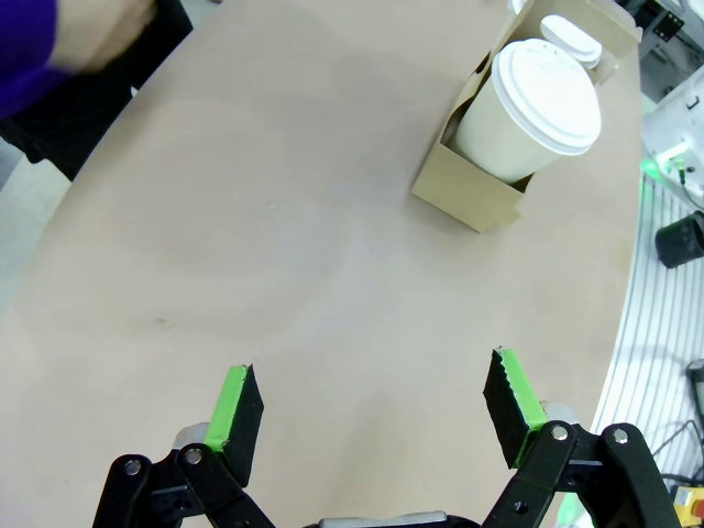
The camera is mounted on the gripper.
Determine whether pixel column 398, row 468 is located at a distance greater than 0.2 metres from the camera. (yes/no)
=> yes
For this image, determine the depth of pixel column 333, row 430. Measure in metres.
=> 0.322 metres or so.
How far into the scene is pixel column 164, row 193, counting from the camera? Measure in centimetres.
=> It's roughly 35.6 centimetres from the lens.
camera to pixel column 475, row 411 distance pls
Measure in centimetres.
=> Approximately 33.9 centimetres.
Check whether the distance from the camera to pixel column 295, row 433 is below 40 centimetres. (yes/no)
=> yes
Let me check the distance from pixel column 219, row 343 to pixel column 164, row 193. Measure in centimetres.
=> Best guess: 15.7 centimetres.
